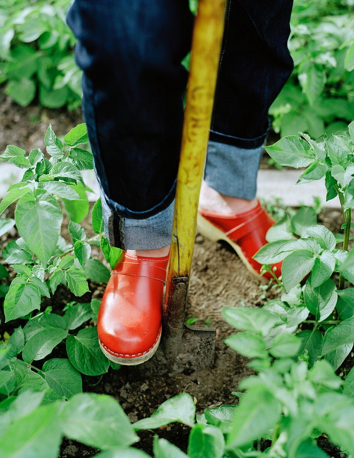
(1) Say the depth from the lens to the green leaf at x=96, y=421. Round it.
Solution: approx. 0.76 m
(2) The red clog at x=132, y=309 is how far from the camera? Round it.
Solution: approx. 1.05 m
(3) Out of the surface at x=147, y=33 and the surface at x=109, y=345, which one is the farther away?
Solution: the surface at x=109, y=345
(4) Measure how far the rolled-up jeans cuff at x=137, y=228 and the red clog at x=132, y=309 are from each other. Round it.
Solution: approx. 0.14 m
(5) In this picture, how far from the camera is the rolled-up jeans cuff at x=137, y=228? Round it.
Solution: approx. 1.02 m
